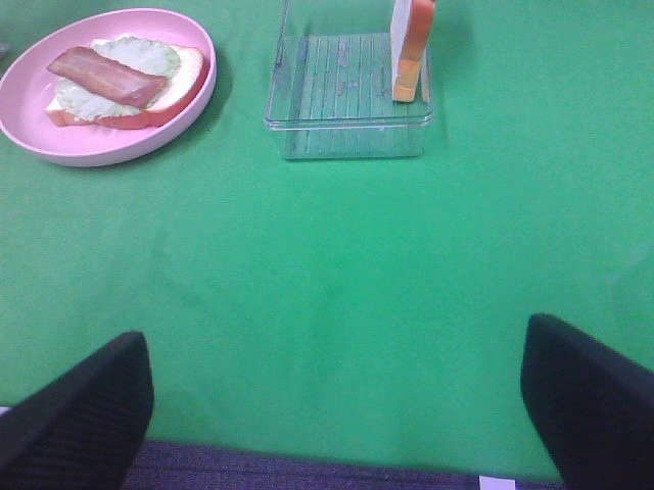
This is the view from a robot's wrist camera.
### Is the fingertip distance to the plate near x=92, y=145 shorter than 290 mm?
No

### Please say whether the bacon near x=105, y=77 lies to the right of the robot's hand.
No

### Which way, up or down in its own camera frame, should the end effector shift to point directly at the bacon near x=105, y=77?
Up

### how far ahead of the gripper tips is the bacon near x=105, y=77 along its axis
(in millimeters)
Roughly 385 mm

